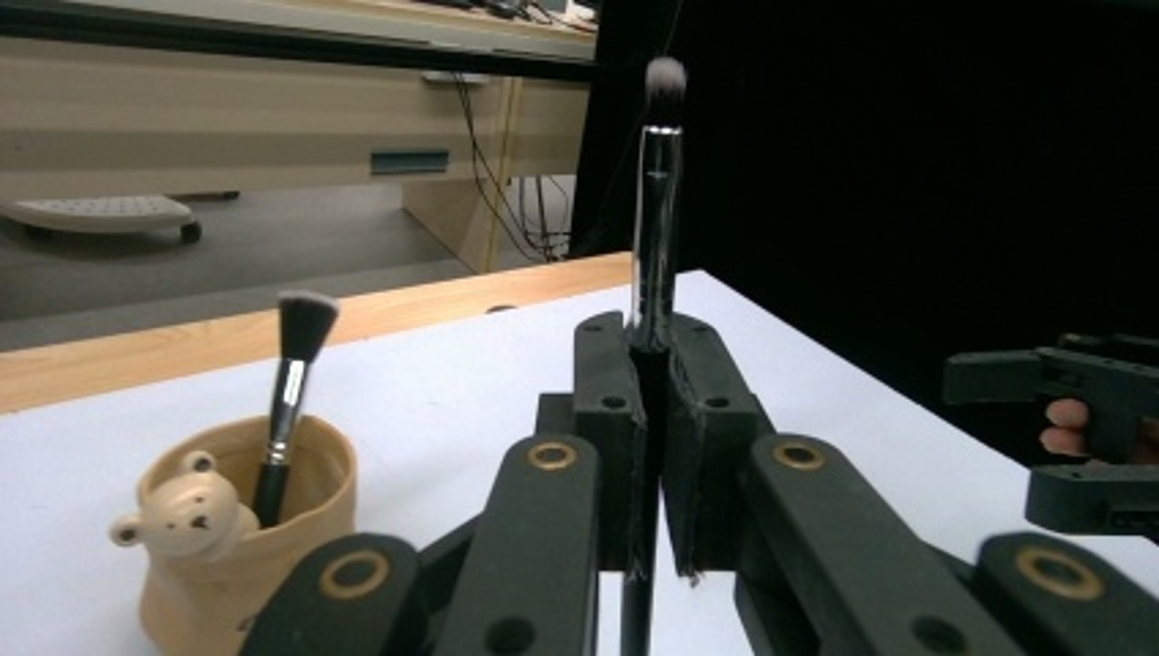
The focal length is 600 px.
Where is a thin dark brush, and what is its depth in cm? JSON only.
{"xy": [307, 307], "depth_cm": 26.0}
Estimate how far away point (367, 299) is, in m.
0.538
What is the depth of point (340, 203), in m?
2.122
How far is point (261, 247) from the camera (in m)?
1.754
